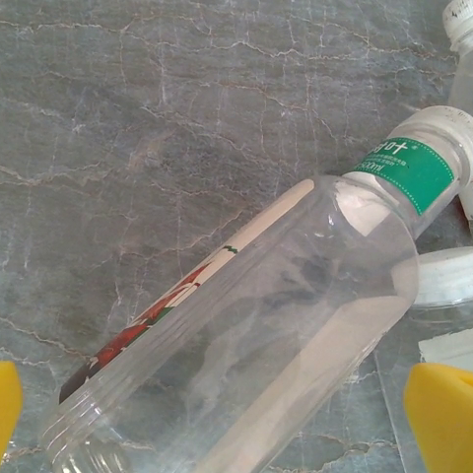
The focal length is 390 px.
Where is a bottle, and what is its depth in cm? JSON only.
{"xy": [156, 404], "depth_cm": 16.4}
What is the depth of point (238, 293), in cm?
12.8
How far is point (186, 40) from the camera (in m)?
0.188
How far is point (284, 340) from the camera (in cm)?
12.8
